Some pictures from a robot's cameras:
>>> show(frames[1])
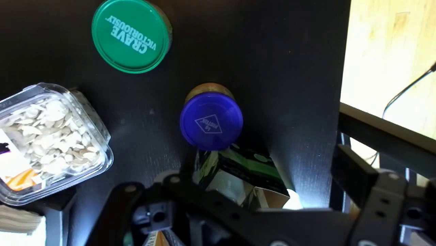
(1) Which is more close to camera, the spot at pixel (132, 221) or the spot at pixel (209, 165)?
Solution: the spot at pixel (132, 221)
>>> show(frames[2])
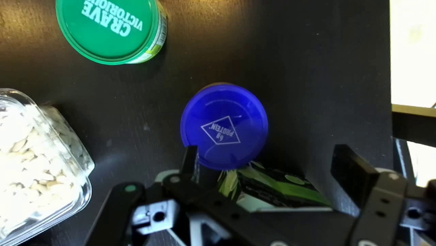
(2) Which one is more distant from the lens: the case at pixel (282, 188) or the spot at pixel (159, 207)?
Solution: the case at pixel (282, 188)
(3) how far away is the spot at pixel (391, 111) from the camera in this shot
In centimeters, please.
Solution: 31.8 centimetres
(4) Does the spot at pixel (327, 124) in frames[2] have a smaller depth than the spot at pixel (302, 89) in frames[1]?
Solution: yes
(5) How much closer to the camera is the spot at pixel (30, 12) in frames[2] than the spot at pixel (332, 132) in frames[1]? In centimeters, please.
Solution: 15.7 centimetres
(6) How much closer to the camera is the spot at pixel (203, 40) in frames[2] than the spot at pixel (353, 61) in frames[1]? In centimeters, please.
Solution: 94.6 centimetres
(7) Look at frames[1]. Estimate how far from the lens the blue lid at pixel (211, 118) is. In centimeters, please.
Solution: 34.4 centimetres
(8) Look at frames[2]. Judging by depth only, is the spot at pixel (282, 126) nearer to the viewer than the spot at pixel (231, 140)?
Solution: no
